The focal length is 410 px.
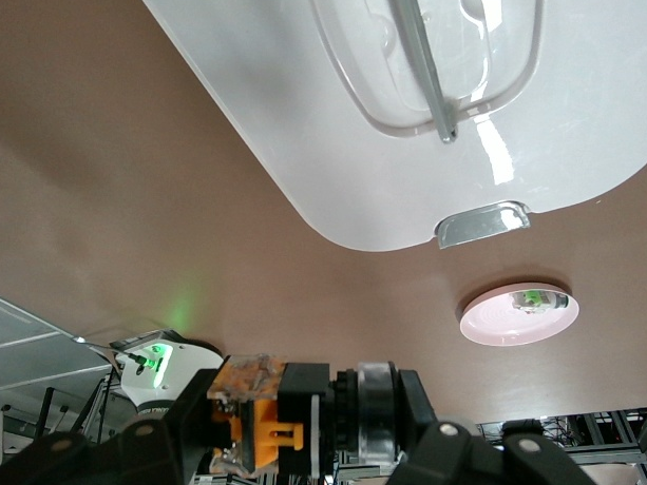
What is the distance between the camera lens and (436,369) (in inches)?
33.59

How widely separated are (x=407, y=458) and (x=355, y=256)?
0.472 metres

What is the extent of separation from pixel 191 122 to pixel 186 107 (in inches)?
0.69

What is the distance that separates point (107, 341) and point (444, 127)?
0.804 metres

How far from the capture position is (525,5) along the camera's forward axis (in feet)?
0.599

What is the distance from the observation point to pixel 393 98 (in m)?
0.222

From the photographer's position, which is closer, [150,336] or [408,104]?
[408,104]

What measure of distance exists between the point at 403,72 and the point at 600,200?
39.0 centimetres

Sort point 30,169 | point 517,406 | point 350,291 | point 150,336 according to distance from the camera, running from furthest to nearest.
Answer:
point 517,406 → point 150,336 → point 350,291 → point 30,169

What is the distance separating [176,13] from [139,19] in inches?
7.23

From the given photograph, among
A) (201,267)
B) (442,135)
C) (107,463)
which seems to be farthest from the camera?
(201,267)

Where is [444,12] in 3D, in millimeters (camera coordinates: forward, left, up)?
(185, -55, 105)

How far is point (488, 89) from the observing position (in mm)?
215

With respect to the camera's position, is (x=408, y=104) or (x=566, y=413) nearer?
(x=408, y=104)

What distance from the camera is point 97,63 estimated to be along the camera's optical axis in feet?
1.201

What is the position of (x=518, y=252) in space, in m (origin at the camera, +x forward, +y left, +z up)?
(0.549, -0.266, -0.014)

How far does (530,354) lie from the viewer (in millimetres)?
789

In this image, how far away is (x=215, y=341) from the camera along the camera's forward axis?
2.542ft

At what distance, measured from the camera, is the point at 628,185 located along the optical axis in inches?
17.81

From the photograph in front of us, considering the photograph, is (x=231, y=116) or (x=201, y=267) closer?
(x=231, y=116)

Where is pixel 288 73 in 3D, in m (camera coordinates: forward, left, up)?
(0.211, 0.018, 0.087)

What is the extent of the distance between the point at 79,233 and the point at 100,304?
7.35 inches

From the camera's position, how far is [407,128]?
0.237 m
